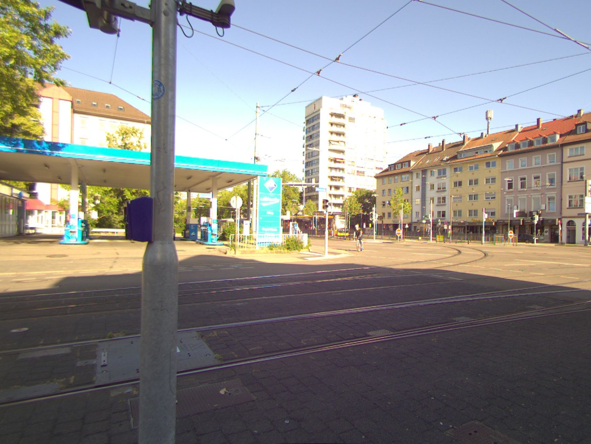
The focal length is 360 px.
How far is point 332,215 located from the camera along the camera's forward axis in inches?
2063

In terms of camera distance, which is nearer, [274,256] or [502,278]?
[502,278]

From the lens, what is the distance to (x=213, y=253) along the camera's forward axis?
56.4ft

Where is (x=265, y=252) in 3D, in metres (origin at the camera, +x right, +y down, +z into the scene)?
(-1.46, 1.44, 17.82)

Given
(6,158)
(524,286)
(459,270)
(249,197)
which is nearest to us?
(524,286)

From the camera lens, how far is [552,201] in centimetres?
5336

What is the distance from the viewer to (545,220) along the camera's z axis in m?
54.2

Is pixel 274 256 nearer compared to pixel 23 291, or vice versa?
pixel 23 291

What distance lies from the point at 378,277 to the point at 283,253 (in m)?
8.94

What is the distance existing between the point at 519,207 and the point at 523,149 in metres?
9.07

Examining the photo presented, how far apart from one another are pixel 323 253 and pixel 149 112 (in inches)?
675

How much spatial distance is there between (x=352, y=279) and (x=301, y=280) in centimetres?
127

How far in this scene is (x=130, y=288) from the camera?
303 inches

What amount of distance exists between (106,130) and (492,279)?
54.6 m

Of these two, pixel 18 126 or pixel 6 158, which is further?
pixel 18 126

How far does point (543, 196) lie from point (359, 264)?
2190 inches

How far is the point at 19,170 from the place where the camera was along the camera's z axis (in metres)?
26.9

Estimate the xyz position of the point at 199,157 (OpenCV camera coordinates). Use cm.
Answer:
(-579, -373, 2250)

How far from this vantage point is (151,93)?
63.4 inches

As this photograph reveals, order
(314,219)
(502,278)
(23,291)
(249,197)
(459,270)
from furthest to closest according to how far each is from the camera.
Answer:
(314,219)
(249,197)
(459,270)
(502,278)
(23,291)

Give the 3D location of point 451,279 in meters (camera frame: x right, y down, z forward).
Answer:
(4.09, 1.44, 9.26)

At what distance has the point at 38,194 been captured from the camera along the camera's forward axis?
49.8m

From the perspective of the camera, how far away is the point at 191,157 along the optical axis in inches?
877
